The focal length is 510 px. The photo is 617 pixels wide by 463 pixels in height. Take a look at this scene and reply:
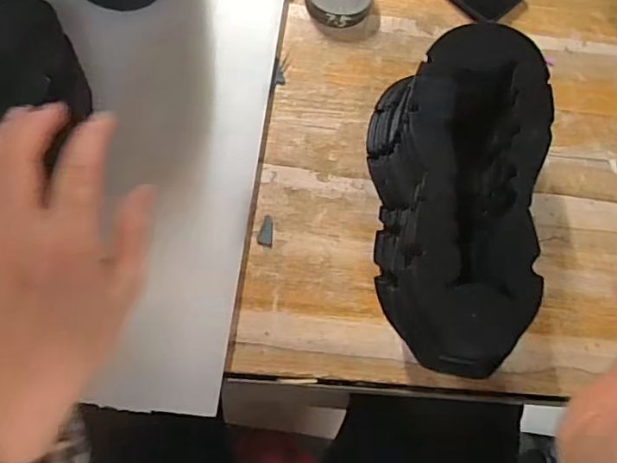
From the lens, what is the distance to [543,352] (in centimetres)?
42.6

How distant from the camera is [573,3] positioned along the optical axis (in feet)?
1.818

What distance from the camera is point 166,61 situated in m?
0.464

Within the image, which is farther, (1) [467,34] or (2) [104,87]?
(2) [104,87]

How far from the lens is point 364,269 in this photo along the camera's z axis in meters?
0.440

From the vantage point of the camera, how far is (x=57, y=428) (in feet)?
0.903

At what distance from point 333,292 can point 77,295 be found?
218 millimetres

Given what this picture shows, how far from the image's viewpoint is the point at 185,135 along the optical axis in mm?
451

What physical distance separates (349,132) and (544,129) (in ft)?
0.562

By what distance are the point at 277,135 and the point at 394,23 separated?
0.188m

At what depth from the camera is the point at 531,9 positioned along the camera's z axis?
551 mm

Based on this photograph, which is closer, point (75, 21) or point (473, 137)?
point (473, 137)

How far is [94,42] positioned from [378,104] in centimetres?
27.2

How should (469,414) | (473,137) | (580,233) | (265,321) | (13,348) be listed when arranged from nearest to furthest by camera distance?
(13,348), (473,137), (265,321), (580,233), (469,414)

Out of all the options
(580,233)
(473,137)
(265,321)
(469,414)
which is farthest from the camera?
(469,414)

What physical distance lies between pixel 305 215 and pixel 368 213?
0.186 feet

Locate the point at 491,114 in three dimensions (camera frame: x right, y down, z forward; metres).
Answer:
(0.142, -0.092, 0.384)

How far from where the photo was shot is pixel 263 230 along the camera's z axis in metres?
0.439

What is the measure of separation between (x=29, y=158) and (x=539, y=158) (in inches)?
13.54

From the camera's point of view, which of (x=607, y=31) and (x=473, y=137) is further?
(x=607, y=31)

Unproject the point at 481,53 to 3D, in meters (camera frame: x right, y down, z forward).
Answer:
(0.141, -0.146, 0.395)

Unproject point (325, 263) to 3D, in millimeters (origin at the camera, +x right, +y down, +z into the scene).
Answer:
(15, 25, 437)

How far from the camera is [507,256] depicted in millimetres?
356
